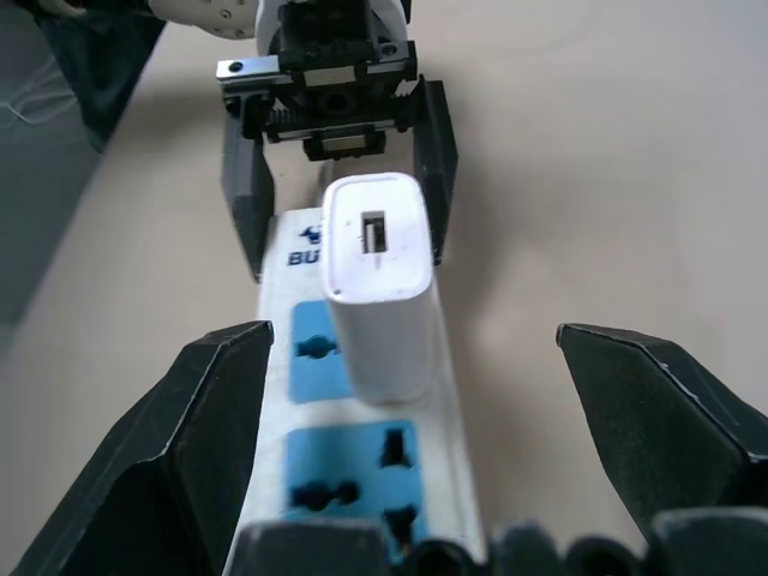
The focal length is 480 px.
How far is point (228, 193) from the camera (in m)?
0.164
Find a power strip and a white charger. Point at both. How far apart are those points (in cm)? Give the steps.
Power strip: at (337, 456), depth ≈ 11.4 cm
White charger: at (377, 275), depth ≈ 10.0 cm
Offset in the image plane ≈ 4.4 cm
Depth offset = 11.4 − 10.0 = 1.4 cm
Straight-line distance = √(offset in the image plane² + depth offset²) = √(4.4² + 1.4²) = 4.6 cm
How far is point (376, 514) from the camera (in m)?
0.105
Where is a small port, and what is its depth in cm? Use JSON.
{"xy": [375, 228], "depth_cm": 11.0}
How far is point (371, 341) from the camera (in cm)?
10.4
